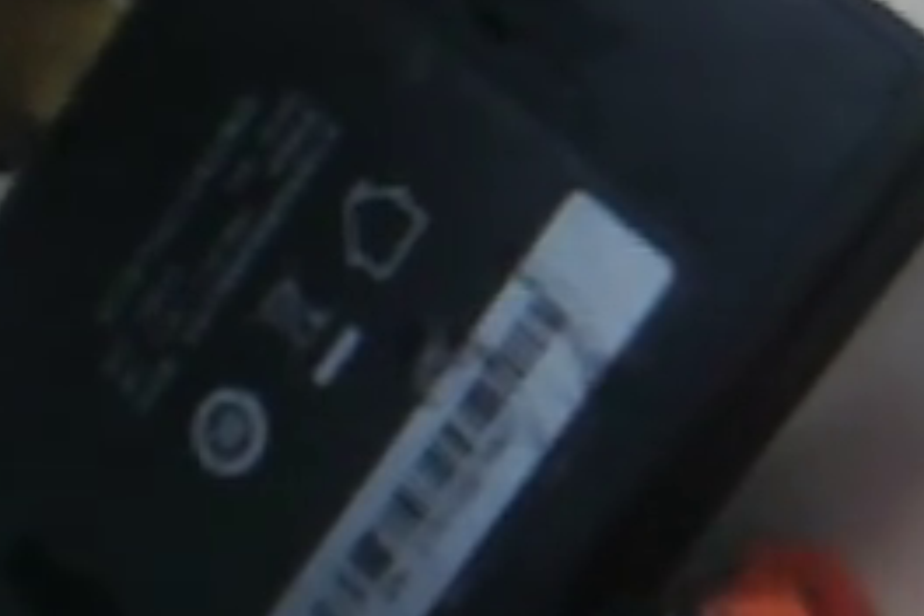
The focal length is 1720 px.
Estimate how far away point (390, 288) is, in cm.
11.5
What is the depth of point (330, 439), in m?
0.116
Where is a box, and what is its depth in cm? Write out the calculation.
Position in the image: (362, 365)
Opposite edges: (43, 149), (660, 592)
Apparent span = sqrt((660 - 43)^2 + (592 - 149)^2) = 760 px
Physical span ≈ 5.5 cm
Distance = focal length * physical span / apparent span = 1720 * 5.5 / 760 = 12.4 cm
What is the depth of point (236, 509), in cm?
11.8
